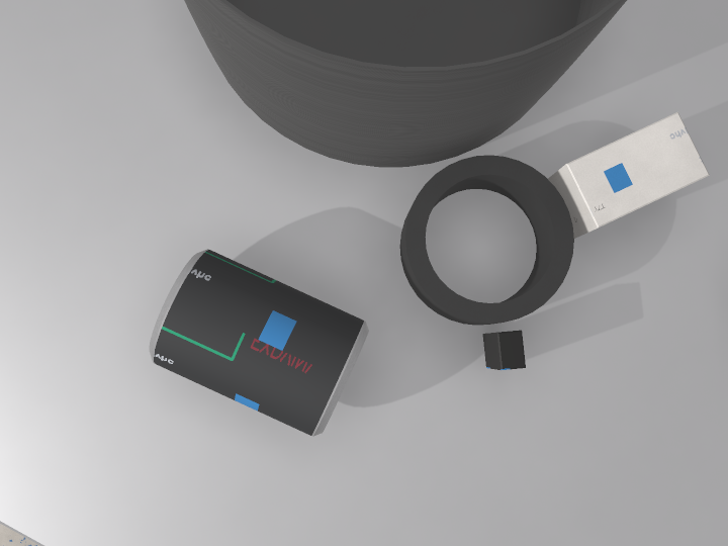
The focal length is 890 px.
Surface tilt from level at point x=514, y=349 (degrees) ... 0
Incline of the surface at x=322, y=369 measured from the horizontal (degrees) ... 2
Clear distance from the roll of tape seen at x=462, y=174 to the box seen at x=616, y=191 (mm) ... 7
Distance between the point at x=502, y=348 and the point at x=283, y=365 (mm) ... 126
